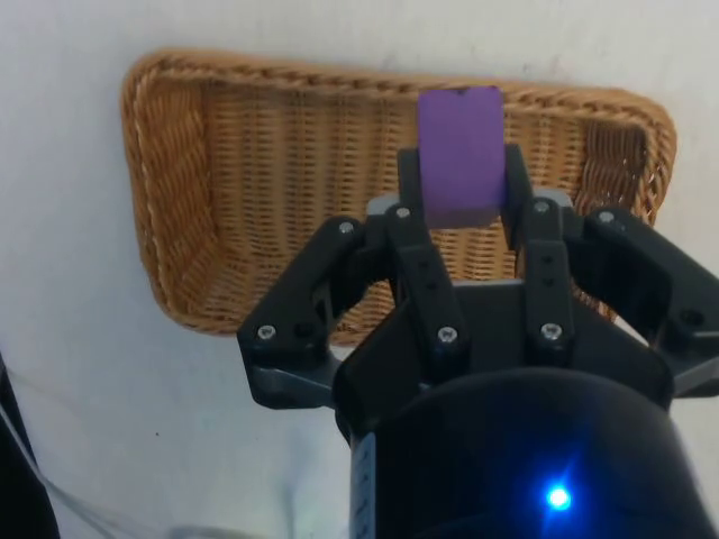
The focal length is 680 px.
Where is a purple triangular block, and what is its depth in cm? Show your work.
Position in the image: (461, 154)
Opposite edges: (459, 89), (464, 227)
Size in pixels = √((464 − 459)² + (227 − 89)²) = 138 px
Actual size ≈ 4.1 cm
Depth = focal length × actual size ÷ size in pixels = 680 × 4.1 ÷ 138 = 20.2 cm
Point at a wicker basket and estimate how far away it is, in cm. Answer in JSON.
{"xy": [270, 180], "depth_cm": 44.1}
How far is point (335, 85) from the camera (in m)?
0.349
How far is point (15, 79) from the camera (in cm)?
43.0
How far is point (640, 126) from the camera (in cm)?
35.4
